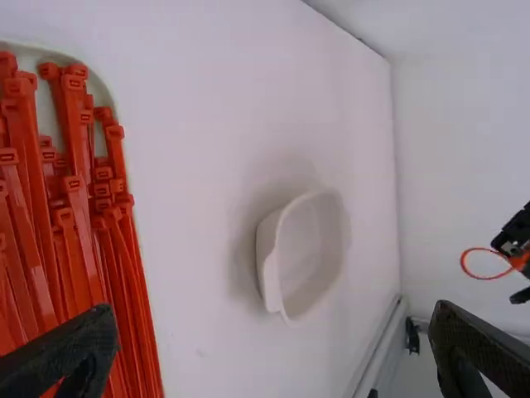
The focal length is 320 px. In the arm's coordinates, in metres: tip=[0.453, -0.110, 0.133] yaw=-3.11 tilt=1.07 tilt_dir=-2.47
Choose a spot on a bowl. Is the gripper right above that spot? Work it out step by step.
Bowl: pixel (300, 253)
Going straight down, the gripper lands at: (57, 280)
Gap right in the picture ≈ 0.311 m
Gap up in the picture ≈ -0.003 m
Picture right, in the arm's axes = (cos(yaw), sin(yaw)) = (cos(-3.11), sin(-3.11)) = (-1.000, -0.032)
Picture up, in the arm's axes = (-sin(yaw), cos(yaw)) = (0.032, -1.000)
Move = gap right × picture right + gap up × picture up = 0.311 × (-1.000, -0.032) + (-0.003) × (0.032, -1.000) = (-0.311, -0.007) m
Target = tip + move = (0.453, -0.110) + (-0.311, -0.007) = (0.142, -0.117) m
Length of the move = √((-0.311)² + (-0.007)²) = 0.311 m
Lined up (within 0.02 m)? 0.311 ≥ 0.02, so no
